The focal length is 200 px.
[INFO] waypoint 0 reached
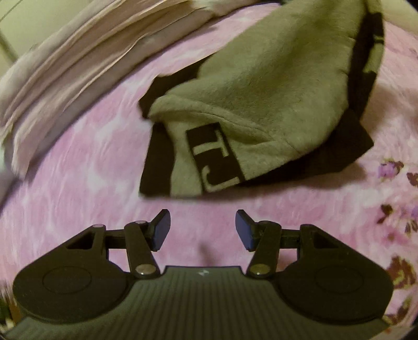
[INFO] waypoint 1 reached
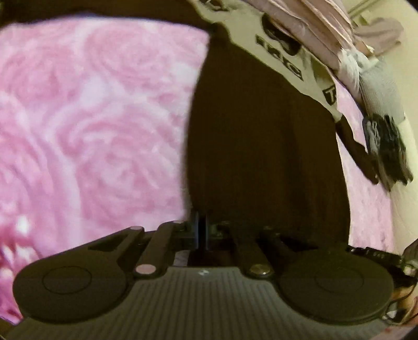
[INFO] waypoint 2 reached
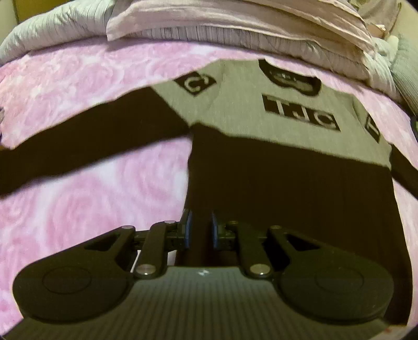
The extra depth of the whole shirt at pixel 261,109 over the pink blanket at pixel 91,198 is 10 cm.
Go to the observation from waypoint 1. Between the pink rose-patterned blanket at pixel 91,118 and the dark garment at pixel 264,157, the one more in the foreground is the pink rose-patterned blanket.
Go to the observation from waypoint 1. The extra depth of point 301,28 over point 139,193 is 32 cm.
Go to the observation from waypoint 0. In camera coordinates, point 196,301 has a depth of 5 cm.
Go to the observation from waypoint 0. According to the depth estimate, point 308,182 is 19 cm from the camera.
